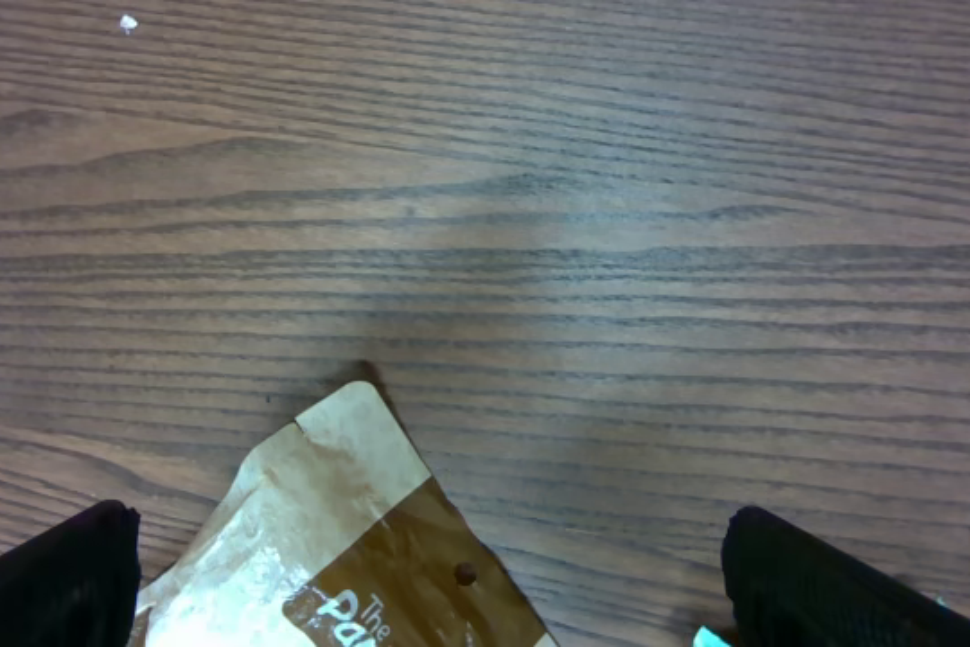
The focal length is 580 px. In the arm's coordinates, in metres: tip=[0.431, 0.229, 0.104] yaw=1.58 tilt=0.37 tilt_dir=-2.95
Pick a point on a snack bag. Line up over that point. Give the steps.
Snack bag: at (336, 558)
Spot straight below the gripper: (468, 401)
Gap right in the picture ≈ -0.039 m
Gap up in the picture ≈ -0.046 m
Picture right, in the arm's axes = (cos(yaw), sin(yaw)) = (cos(1.58), sin(1.58)) = (-0.009, 1.000)
Picture up, in the arm's axes = (-sin(yaw), cos(yaw)) = (-1.000, -0.009)
Move = gap right · picture right + gap up · picture up = -0.039 · (-0.009, 1.000) + (-0.046) · (-1.000, -0.009) = (0.046, -0.039) m
New position = tip + move = (0.431, 0.229) + (0.046, -0.039) = (0.477, 0.190) m
Length of the move = √(0.046² + (-0.039)²) = 0.060 m
Lined up before moving (within 0.02 m)? 0.060 ≥ 0.02, so no
